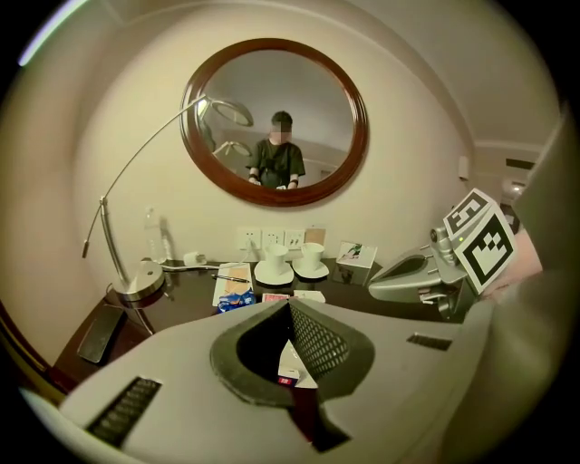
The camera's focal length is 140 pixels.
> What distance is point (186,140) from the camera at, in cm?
36.8
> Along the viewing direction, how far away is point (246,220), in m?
0.522
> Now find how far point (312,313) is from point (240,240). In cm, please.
49.6
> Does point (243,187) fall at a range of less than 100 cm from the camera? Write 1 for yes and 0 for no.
1
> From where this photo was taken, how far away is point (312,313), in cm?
8.2
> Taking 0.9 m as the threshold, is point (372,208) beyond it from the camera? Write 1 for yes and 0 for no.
0
